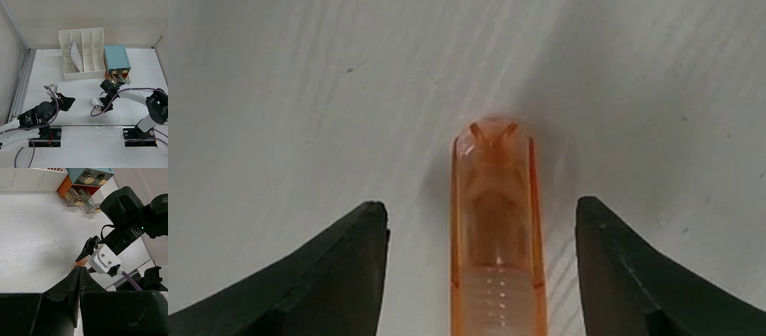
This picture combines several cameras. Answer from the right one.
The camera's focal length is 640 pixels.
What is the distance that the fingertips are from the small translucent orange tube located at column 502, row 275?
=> ~0.8 inches
